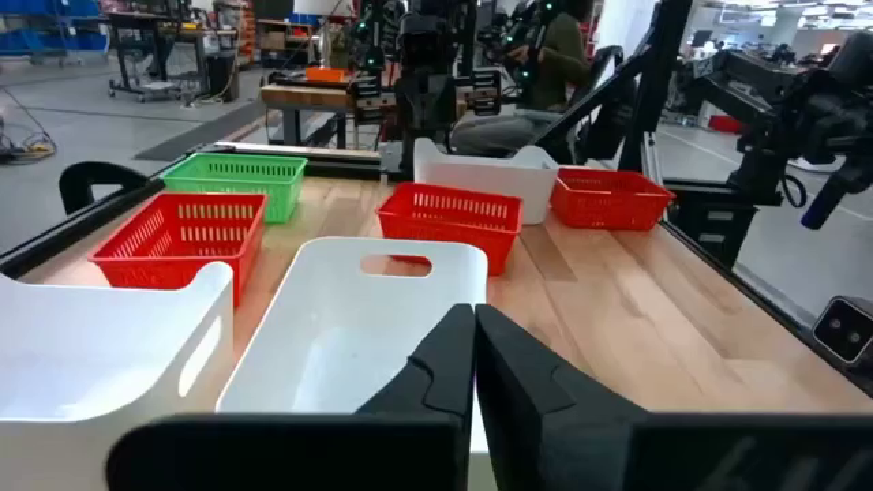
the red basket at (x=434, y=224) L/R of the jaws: Left
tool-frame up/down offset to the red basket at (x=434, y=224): 0.078 m down
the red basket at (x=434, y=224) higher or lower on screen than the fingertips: Higher
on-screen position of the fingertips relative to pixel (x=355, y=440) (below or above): Above
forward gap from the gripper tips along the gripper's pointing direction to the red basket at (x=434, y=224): 0.349 m
